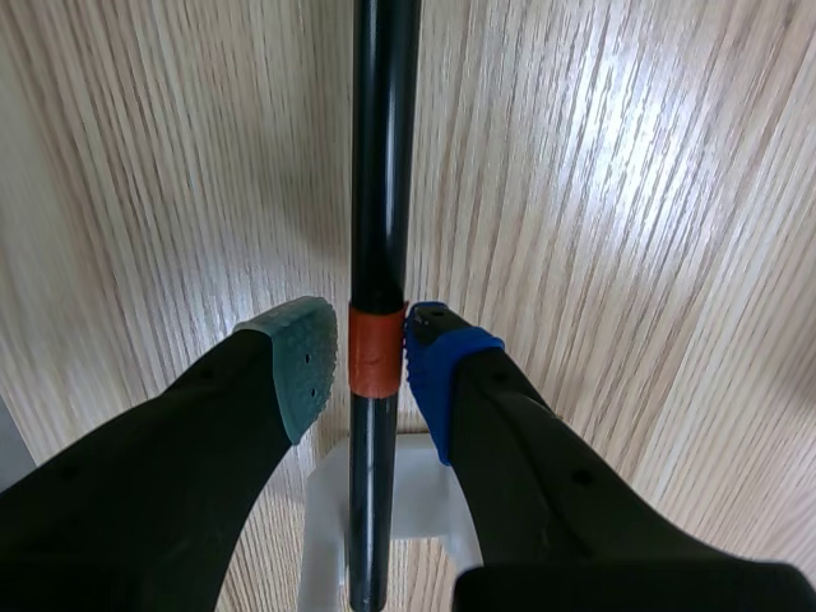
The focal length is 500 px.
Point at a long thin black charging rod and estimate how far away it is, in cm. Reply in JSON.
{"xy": [386, 24], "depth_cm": 8.1}
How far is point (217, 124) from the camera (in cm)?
10.7
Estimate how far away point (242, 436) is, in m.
0.080
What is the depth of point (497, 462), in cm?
7.1
